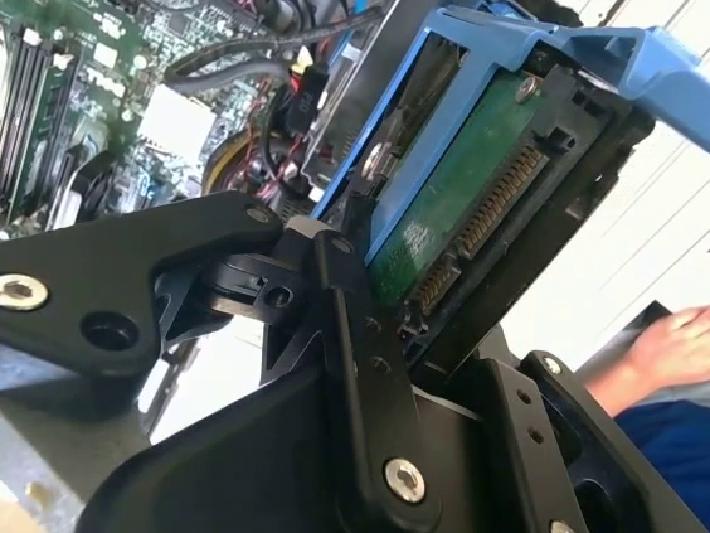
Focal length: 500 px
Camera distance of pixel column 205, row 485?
I'd say 2.4 in.
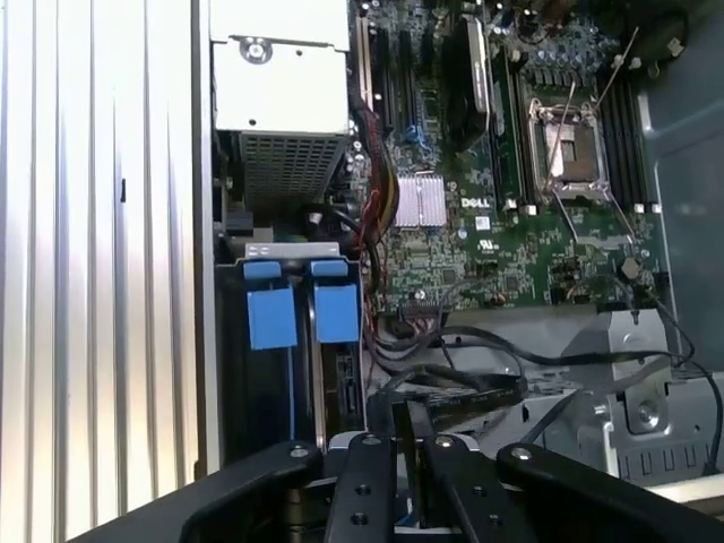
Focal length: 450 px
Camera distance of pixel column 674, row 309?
I'd say 16.5 in.
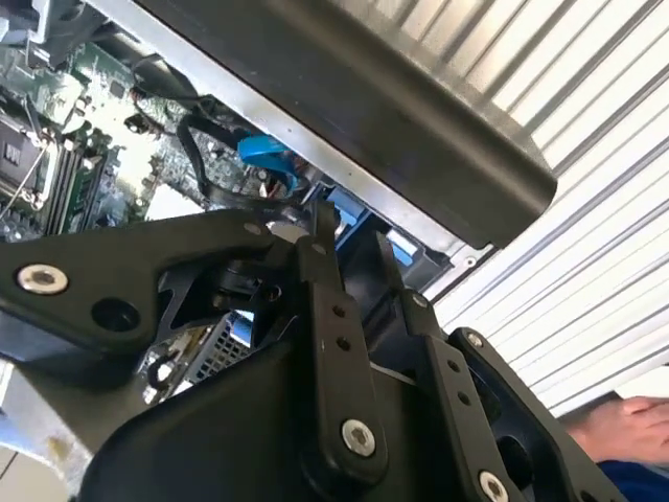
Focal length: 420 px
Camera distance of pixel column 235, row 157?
I'd say 13.2 in.
